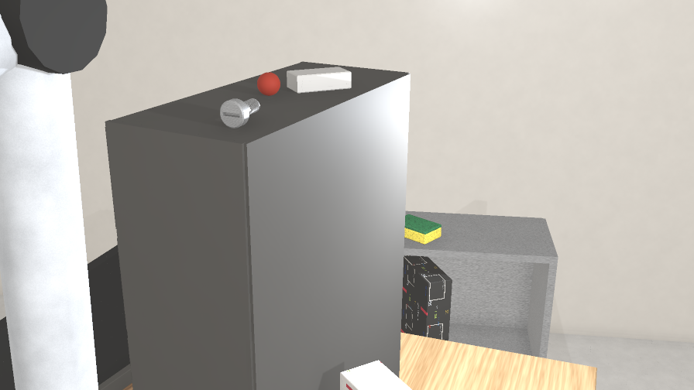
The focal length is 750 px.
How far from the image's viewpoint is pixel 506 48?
2.636 meters

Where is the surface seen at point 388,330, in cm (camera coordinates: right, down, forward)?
(6.6, 21.5, 119.3)

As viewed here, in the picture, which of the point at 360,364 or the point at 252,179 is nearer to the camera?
the point at 252,179

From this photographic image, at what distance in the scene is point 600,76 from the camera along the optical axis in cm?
262.9

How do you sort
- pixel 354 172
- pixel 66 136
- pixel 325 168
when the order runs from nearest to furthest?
pixel 66 136
pixel 325 168
pixel 354 172

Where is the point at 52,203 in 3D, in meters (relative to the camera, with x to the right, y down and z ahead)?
(-0.222, 0.007, 0.566)

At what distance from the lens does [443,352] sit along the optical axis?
4.617 feet

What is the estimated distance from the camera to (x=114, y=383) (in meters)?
1.084

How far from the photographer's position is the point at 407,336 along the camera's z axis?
1.458 metres

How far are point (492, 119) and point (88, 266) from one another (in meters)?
1.825

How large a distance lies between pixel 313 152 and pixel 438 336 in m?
0.909

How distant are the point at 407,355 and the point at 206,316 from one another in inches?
24.95

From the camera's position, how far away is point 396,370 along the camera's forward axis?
126.0 cm

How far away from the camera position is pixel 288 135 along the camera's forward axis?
2.686ft

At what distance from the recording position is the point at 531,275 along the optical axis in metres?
1.797

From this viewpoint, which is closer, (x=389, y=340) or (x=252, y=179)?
(x=252, y=179)

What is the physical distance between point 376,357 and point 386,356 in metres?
0.047
